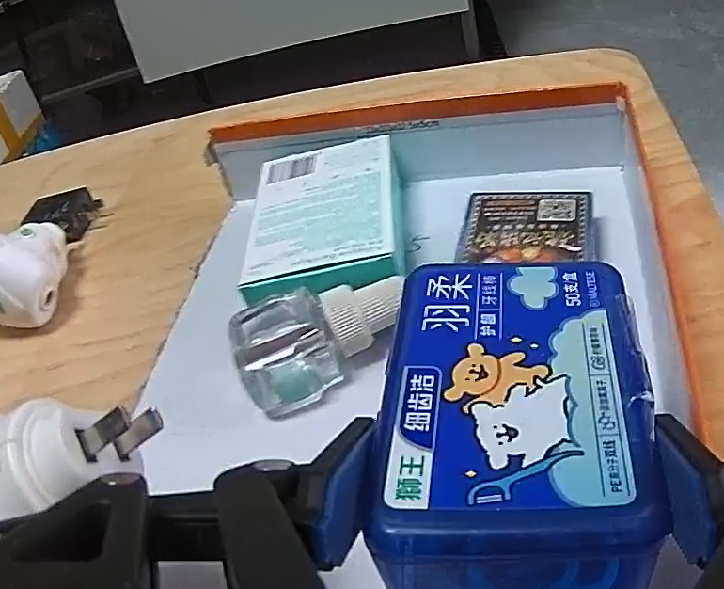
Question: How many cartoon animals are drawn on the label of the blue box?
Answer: There are two cartoon animals on the label.

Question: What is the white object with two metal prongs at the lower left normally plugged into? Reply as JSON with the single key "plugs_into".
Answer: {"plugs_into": "an electrical outlet"}

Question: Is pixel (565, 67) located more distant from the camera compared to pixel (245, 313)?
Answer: Yes.

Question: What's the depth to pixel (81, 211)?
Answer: About 43.1 centimetres from the camera.

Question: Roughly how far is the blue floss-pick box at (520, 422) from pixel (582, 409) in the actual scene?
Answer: 1.2 centimetres or so.

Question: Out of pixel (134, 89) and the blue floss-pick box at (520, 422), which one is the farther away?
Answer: The farther one is pixel (134, 89).

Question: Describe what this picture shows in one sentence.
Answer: A dark gripper is around a blue plastic box with a cartoon label, above a shallow tray on a wooden table that also holds a small clear bottle, a white and teal carton and a dark printed packet.

